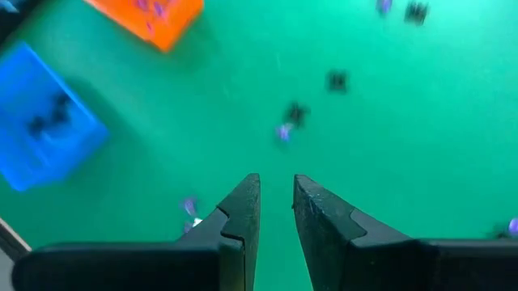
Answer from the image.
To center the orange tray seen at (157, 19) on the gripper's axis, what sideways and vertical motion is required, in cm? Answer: The gripper should go 13.1 cm to the left and 8.6 cm up.
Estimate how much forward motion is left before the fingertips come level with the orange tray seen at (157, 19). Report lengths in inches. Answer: Roughly 9.8 in ahead of the tips.
